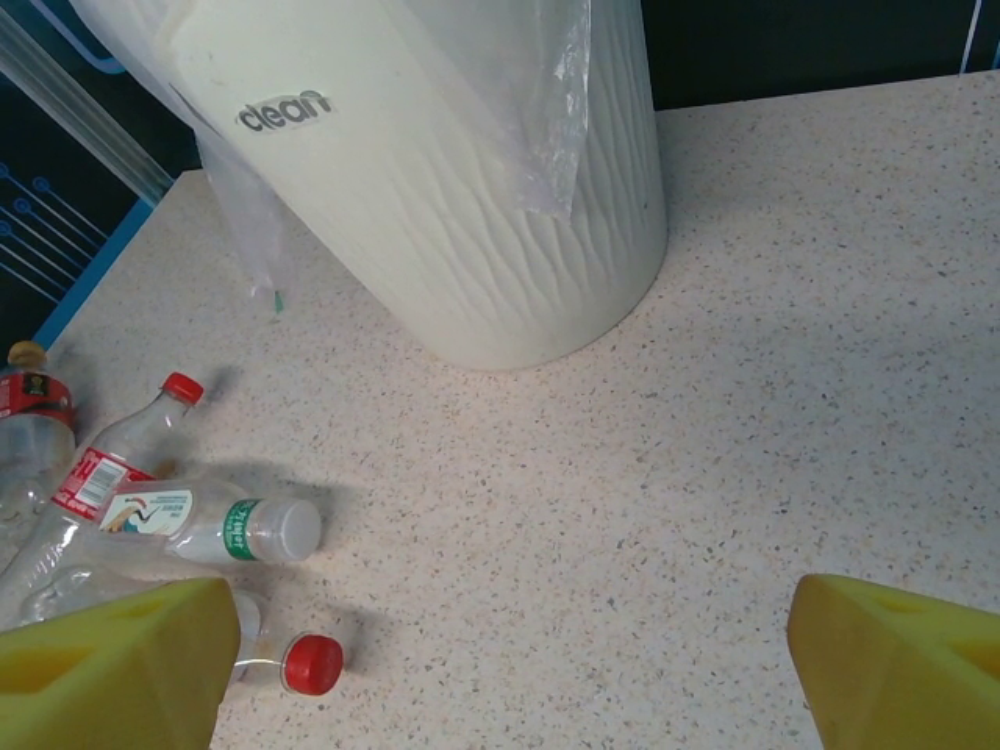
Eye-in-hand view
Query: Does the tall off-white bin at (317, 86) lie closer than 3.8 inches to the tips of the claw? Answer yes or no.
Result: no
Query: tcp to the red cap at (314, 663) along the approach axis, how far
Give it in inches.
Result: 6.2
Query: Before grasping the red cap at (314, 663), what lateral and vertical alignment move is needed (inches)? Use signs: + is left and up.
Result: [4.0, -8.2]
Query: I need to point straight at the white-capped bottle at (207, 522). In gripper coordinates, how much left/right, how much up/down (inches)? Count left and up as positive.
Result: [7.6, -7.2]
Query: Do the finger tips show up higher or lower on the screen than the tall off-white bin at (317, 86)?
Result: lower
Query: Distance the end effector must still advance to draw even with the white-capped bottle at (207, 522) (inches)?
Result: 9.6
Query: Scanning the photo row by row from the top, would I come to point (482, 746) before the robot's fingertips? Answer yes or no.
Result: no
